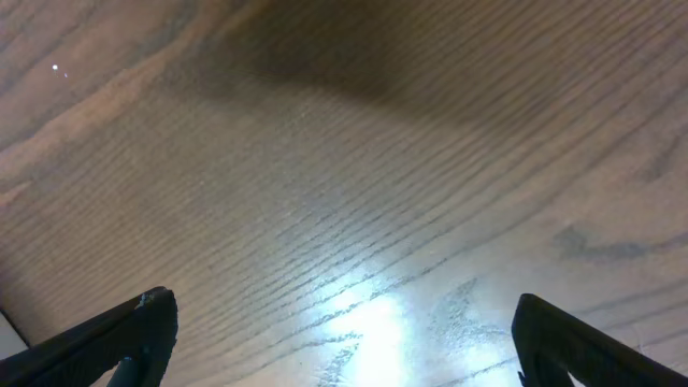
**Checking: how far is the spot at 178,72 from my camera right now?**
around 0.182 m

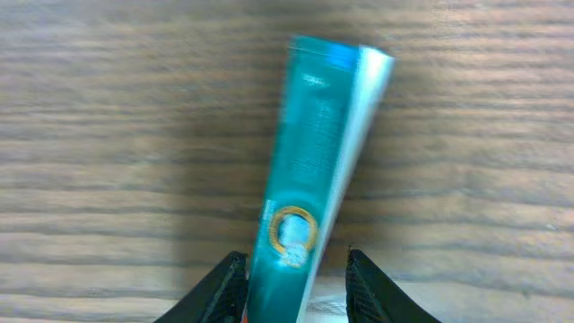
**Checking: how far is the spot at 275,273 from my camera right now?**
around 0.085 m

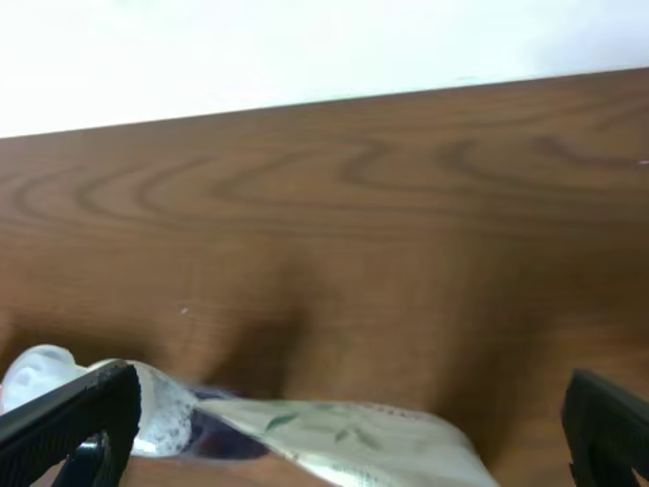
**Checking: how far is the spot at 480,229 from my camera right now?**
around 0.329 m

